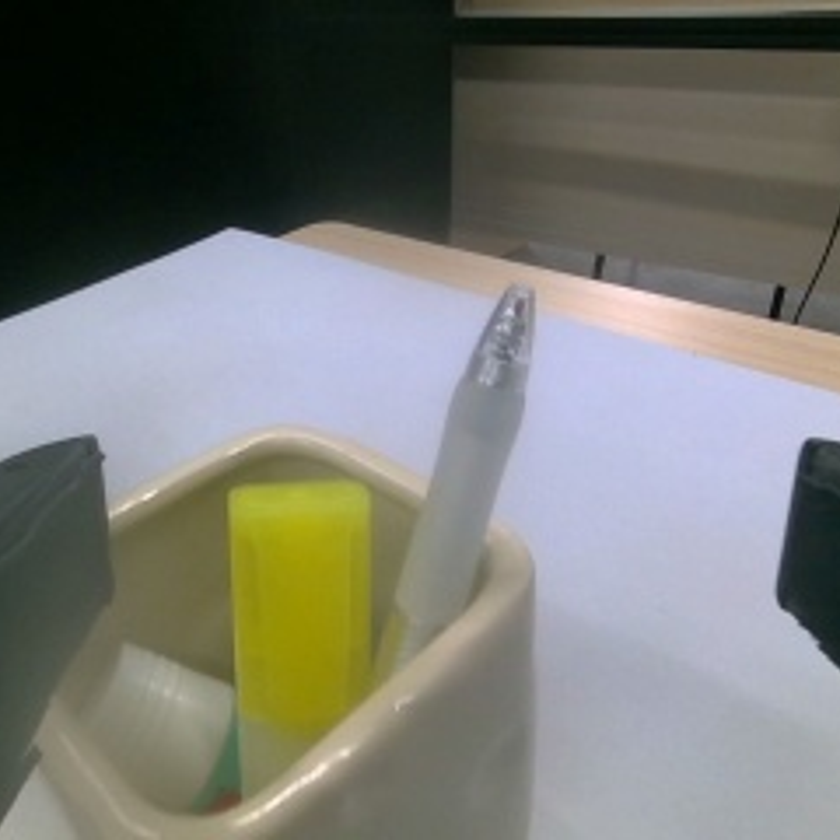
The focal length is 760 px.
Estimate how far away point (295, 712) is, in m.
0.132
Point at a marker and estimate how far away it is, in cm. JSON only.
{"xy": [432, 589], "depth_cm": 12.8}
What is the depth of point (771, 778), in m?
0.202
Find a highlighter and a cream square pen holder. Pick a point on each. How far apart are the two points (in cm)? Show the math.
Highlighter: pixel (299, 523), depth ≈ 12.5 cm
Cream square pen holder: pixel (418, 771), depth ≈ 11.3 cm
Difference in the image plane ≈ 4.0 cm
Depth difference = 12.5 − 11.3 = 1.2 cm
Distance = √(difference in the image plane² + depth difference²) = √(4.0² + 1.2²) = 4.2 cm
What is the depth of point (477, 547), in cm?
13.0
